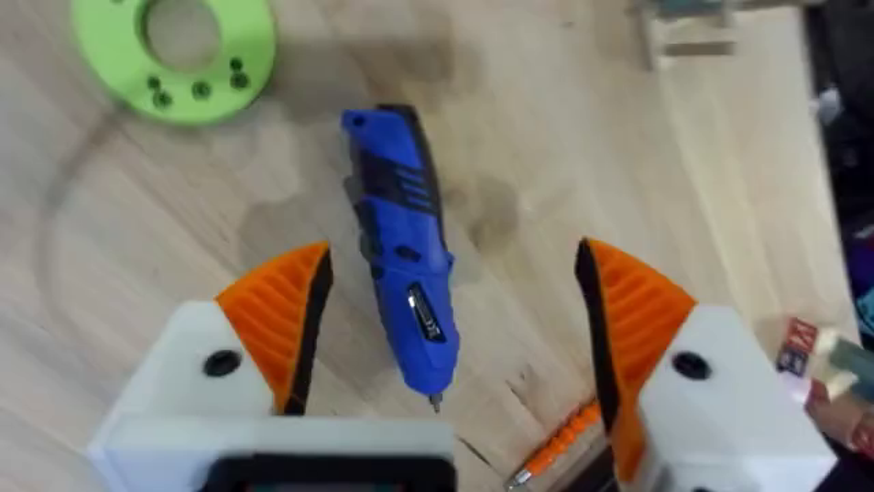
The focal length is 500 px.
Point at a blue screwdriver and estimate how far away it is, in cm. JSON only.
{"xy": [396, 197], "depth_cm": 28.6}
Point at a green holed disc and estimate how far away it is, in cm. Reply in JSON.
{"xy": [186, 97], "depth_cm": 26.0}
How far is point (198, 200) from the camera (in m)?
0.298
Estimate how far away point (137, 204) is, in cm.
28.8
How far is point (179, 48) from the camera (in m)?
0.265
